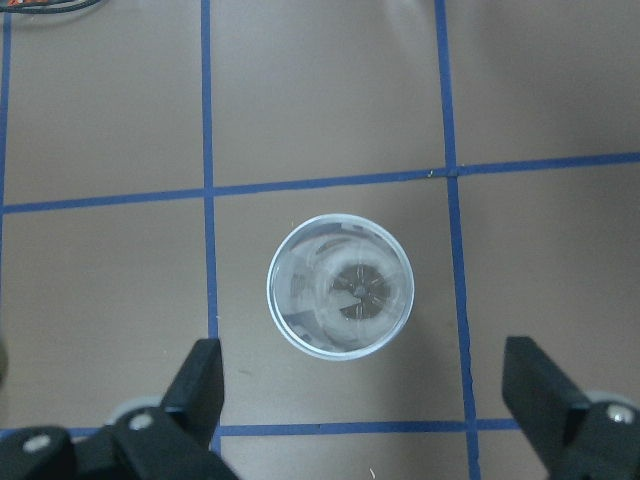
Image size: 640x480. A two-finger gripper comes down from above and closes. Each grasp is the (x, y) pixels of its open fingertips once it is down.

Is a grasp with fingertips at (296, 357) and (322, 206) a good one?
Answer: Yes

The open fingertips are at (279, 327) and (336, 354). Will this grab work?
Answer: No

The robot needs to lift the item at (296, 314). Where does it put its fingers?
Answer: [[350, 247], [351, 201]]

